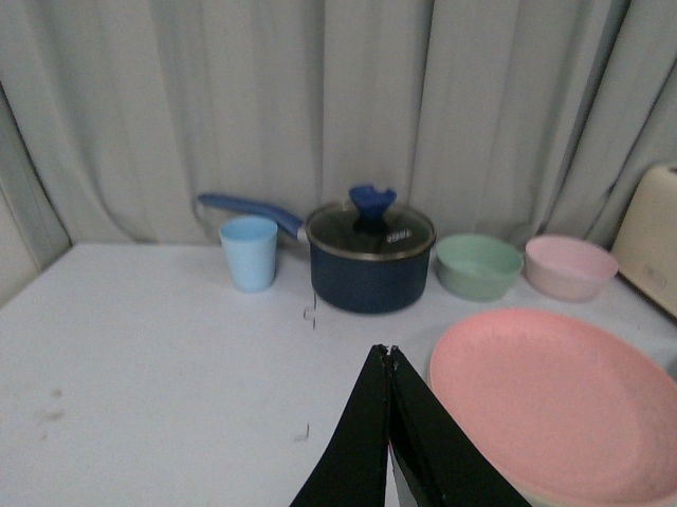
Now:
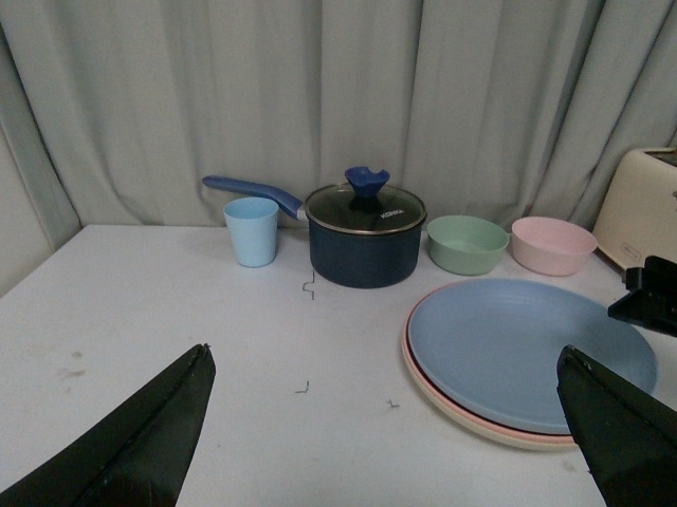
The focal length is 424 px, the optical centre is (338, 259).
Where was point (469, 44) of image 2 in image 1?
[482, 55]
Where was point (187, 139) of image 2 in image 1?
[181, 155]
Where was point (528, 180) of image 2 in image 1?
[543, 197]
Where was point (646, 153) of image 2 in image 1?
[670, 171]
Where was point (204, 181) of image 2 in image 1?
[200, 199]
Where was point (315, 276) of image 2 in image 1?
[317, 301]
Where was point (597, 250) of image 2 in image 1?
[618, 274]
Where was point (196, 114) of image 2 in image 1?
[190, 128]
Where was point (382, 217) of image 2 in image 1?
[388, 240]
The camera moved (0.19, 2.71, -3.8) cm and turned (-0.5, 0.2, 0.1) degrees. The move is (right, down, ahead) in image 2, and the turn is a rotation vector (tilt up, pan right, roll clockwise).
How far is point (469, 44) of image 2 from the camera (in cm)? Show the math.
In image 1: (482, 55)
Lens distortion: small
Without the rotation = (482, 55) rotated by (0.5, -0.2, -0.1) degrees = (481, 50)
Parallax in x = 481 − 469 = 12 px
Pixels from centre = 481 − 338 = 143 px
Depth = (focal length × move right − pixels from centre × move ahead) ÷ parallax = (424 × 0.19 − 143 × (-3.8)) ÷ 12 = (80.56 − (-543.4)) ÷ 12 = 623.96 ÷ 12 = 52.0 cm
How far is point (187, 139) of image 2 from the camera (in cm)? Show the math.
In image 1: (181, 155)
Lens distortion: small
Without the rotation = (181, 155) rotated by (0.5, -0.2, -0.1) degrees = (179, 151)
Parallax in y = 151 − 139 = 12 px
Pixels from centre = 151 − 259 = -108 px
Depth = (focal length × move down − pixels from centre × move ahead) ÷ parallax = (424 × 2.71 − (-108) × (-3.8)) ÷ 12 = (1149.04 − 410.4) ÷ 12 = 738.64 ÷ 12 = 61.6 cm
